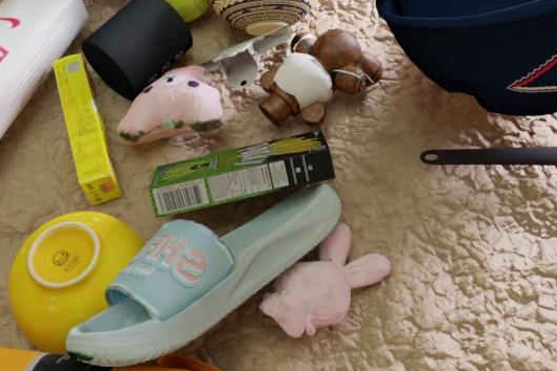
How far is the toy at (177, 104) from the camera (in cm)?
87.5
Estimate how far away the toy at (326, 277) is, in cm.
75.1
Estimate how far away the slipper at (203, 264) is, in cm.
72.7
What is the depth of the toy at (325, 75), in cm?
87.3
